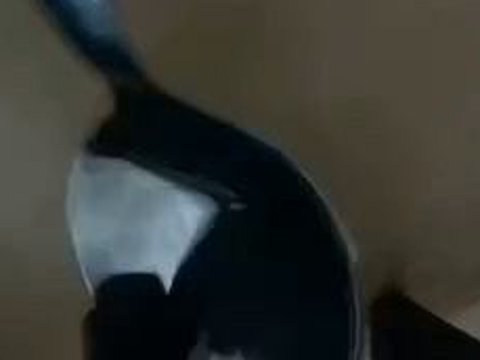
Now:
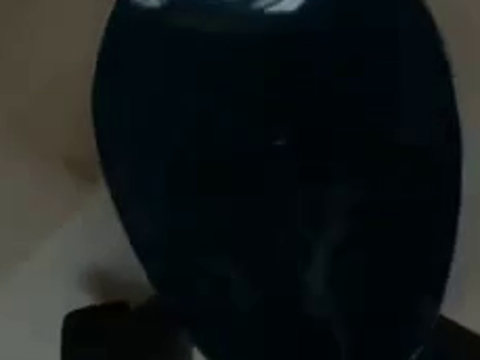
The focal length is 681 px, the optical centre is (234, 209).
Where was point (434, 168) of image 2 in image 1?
moved
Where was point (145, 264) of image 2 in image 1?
moved
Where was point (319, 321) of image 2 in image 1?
moved
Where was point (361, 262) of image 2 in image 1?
moved
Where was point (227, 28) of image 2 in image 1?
moved
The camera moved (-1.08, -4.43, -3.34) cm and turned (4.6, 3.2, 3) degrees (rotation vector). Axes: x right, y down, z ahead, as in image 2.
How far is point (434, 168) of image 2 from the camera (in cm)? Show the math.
Match in image 1: it moved, so can't triangulate
Depth by eye ≈ 7.1 cm
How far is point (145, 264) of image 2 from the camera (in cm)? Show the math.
Match in image 1: it moved, so can't triangulate
Depth by eye ≈ 8.1 cm
